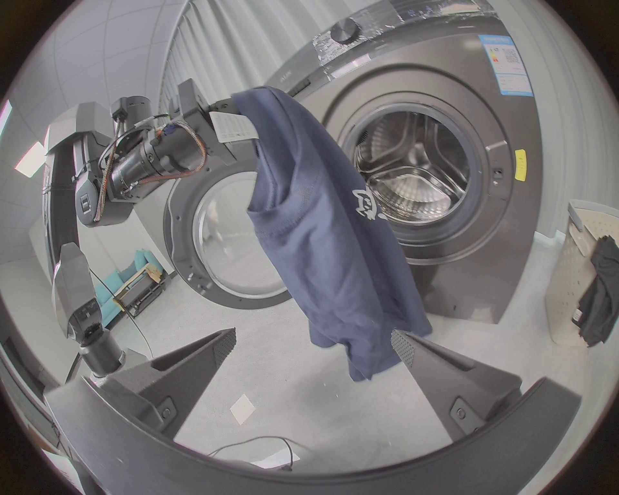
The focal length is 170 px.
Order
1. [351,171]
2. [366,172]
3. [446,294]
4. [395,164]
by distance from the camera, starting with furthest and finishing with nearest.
1. [366,172]
2. [395,164]
3. [446,294]
4. [351,171]

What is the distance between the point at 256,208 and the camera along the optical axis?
16.2 centimetres

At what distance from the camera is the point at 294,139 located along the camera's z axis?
0.14 m

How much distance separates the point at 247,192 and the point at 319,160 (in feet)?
0.89

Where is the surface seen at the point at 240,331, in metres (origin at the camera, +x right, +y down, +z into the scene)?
(-0.374, 0.450, 0.796)

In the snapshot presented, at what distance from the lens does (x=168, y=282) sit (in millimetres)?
2147

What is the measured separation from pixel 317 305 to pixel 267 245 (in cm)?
8.3

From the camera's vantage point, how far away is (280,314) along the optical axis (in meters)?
0.80

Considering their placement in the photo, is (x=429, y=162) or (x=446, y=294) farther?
(x=429, y=162)

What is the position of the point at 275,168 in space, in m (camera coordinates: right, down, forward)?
(-0.031, -0.071, 0.141)

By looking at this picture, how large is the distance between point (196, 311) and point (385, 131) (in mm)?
1623

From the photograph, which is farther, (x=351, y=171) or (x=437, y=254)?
(x=437, y=254)

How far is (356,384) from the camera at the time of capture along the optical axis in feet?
1.34

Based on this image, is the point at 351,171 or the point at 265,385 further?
the point at 265,385

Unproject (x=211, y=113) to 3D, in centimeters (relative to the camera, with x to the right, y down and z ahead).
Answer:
(-7.8, -10.6, 9.8)

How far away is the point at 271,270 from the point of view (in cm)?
45.6

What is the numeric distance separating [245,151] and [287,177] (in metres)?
0.27

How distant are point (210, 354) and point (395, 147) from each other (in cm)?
71.0

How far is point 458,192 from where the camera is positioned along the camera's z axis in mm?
451

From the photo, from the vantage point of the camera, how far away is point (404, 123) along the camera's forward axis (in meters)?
0.44

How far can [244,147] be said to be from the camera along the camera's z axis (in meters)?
0.33

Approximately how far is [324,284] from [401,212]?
0.54 metres

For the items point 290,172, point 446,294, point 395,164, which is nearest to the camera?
point 290,172
